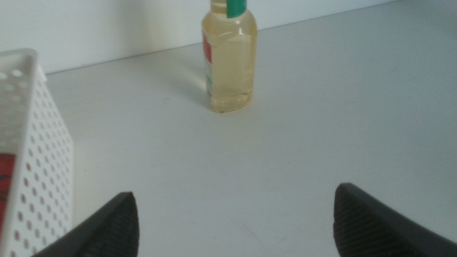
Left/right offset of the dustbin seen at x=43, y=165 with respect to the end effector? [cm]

17.6 to the left

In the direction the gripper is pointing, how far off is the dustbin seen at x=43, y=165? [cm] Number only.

17.1

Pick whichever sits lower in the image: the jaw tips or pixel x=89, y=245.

pixel x=89, y=245

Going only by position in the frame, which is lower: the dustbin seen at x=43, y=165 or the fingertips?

the fingertips

